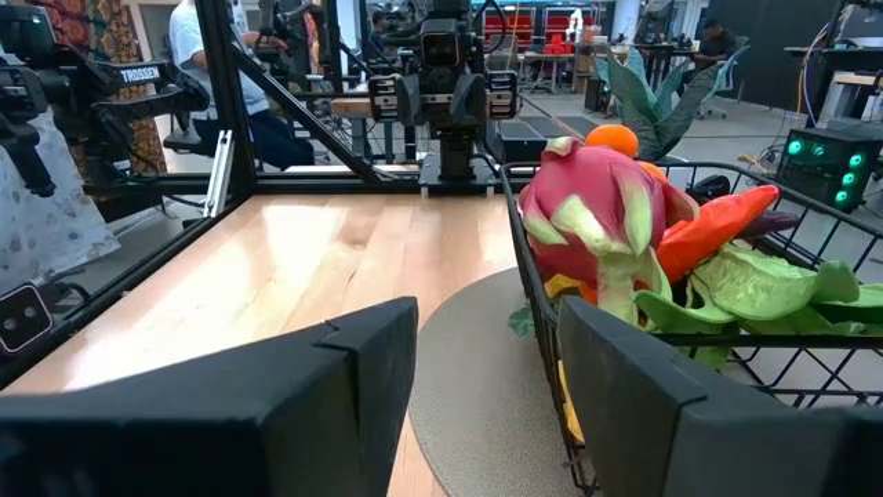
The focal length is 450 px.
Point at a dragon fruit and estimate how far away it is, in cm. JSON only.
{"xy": [599, 209], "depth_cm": 24.3}
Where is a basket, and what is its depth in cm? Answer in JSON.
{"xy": [792, 361], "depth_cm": 32.8}
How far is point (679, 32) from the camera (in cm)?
489.3
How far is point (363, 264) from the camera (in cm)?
50.9
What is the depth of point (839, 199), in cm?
279.6
